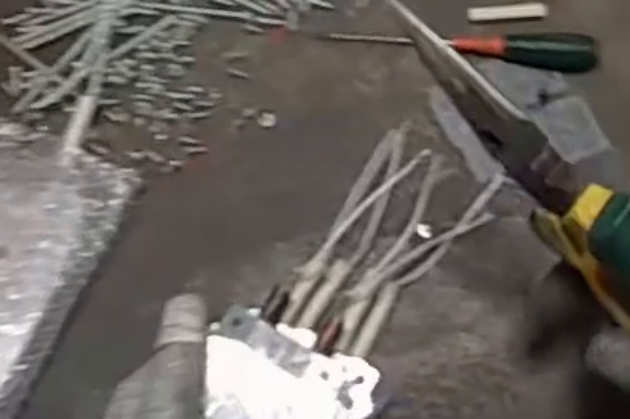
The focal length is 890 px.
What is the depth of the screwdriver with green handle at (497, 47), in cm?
46.7
